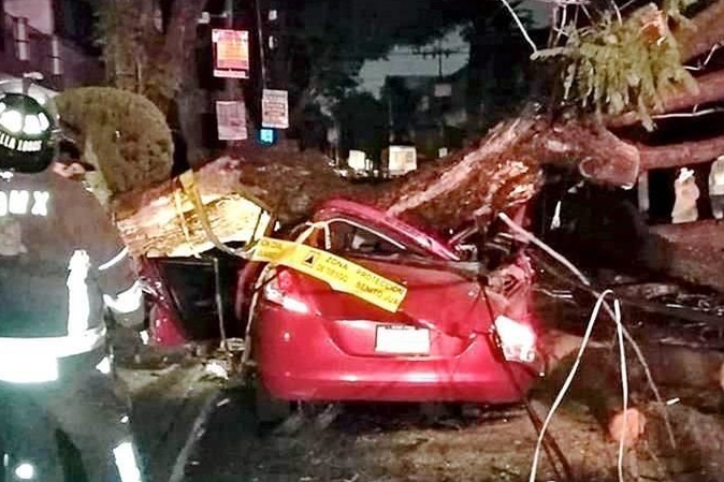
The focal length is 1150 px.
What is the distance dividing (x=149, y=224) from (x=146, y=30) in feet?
36.9

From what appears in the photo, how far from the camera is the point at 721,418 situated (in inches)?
279

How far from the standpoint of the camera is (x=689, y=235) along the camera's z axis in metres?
10.0

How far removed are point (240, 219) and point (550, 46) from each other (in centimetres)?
275

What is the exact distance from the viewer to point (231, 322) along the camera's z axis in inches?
371

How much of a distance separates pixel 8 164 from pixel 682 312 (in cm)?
301

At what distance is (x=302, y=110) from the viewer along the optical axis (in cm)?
3686

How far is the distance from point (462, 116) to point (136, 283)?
1384 inches

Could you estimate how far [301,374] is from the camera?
6.58 meters

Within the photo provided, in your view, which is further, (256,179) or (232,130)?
(232,130)

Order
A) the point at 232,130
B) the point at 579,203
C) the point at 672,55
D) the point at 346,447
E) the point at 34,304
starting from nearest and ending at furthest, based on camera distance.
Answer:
the point at 34,304, the point at 346,447, the point at 672,55, the point at 579,203, the point at 232,130

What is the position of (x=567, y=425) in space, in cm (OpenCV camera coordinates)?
(125, 113, 697)

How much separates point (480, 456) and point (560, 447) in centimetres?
49

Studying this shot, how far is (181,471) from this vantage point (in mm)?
6174

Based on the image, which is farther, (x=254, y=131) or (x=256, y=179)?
(x=254, y=131)

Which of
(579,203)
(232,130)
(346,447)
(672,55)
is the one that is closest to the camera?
(346,447)

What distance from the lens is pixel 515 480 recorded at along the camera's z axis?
5935mm

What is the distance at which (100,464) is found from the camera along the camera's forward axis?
4817mm

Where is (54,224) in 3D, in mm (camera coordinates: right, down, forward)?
(-1197, -63, 4537)

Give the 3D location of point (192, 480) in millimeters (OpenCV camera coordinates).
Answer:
(-879, 1246, 6018)

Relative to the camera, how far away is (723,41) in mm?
8444

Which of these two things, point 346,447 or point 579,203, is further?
point 579,203

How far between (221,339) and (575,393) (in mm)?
2867
